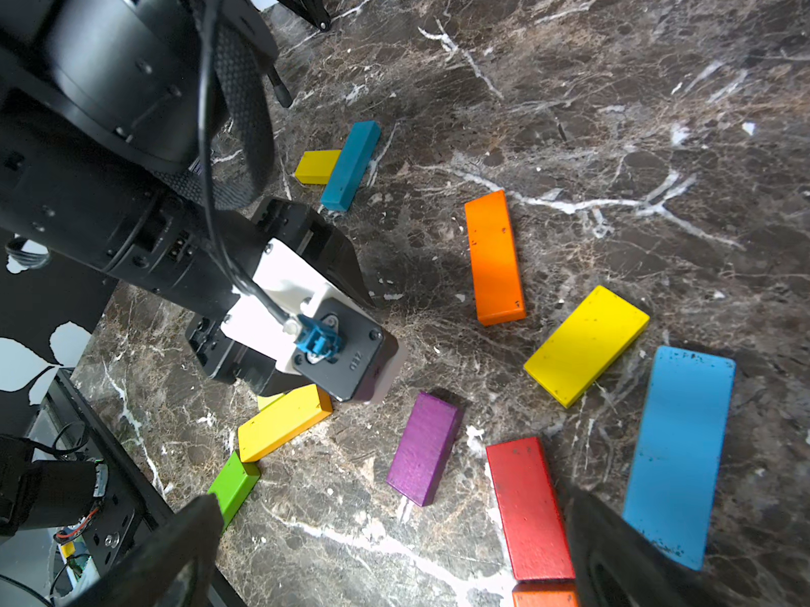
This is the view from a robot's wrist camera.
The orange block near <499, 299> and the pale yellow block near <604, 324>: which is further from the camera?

I think the orange block.

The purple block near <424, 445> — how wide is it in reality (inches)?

1.2 in, roughly.

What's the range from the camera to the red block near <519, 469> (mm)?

I'd estimate 184 mm.

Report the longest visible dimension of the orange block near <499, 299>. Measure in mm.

It comes to about 90 mm.

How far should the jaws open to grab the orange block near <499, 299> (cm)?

Something like 2.9 cm.

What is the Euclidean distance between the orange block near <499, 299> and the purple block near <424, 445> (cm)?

Around 9.9 cm.

